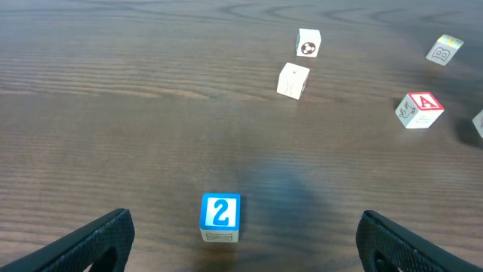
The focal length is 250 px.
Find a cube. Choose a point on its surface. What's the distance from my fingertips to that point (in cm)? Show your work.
Where the fingertips would meet: at (240, 223), depth ≈ 9.5 cm
Cube: at (447, 45), depth ≈ 35.6 cm
Ahead = object depth - fingertip depth = 35.6 - 9.5 = 26.1 cm
Right of the fingertips ≈ 30.0 cm
Down from the fingertips ≈ -16.6 cm
Total distance = √(ahead² + right² + down²) = √(26.1² + 30.0² + (-16.6)²) = 43.1 cm
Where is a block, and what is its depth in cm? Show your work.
Pixel: (220, 204)
Edge pixels: (219, 193), (219, 242)
Span in the image = 242 - 193 = 49 px
Actual span ≈ 3.8 cm
Distance from the camera = focal length · actual span / span in the image = 250 · 3.8 / 49 = 19.4 cm
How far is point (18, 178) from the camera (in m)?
0.232
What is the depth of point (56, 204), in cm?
21.8
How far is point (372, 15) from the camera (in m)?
0.474
